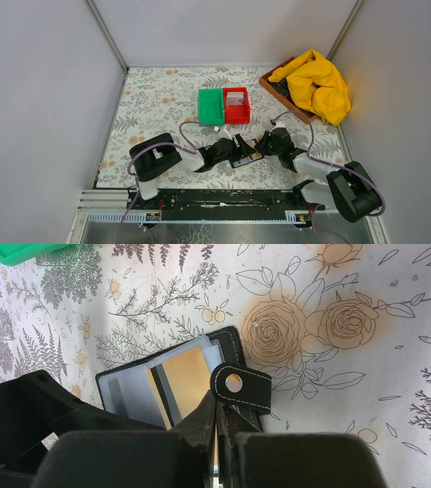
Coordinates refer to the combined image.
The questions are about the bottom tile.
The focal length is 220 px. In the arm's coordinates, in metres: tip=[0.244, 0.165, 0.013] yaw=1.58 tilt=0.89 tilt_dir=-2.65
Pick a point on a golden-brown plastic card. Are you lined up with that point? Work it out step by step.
Golden-brown plastic card: at (185, 374)
Where the gripper would land if lowered straight down: (224, 392)
Gap right in the picture ≈ -0.027 m
Gap up in the picture ≈ 0.013 m
Picture right, in the arm's axes = (cos(yaw), sin(yaw)) = (cos(1.58), sin(1.58)) = (-0.009, 1.000)
Picture up, in the arm's axes = (-sin(yaw), cos(yaw)) = (-1.000, -0.009)
Move = gap right × picture right + gap up × picture up = -0.027 × (-0.009, 1.000) + 0.013 × (-1.000, -0.009) = (-0.013, -0.027) m
New position = tip + move = (0.244, 0.165) + (-0.013, -0.027) = (0.231, 0.138) m
Length of the move = √((-0.013)² + (-0.027)²) = 0.030 m
Lined up (within 0.02 m)? 0.030 ≥ 0.02, so no
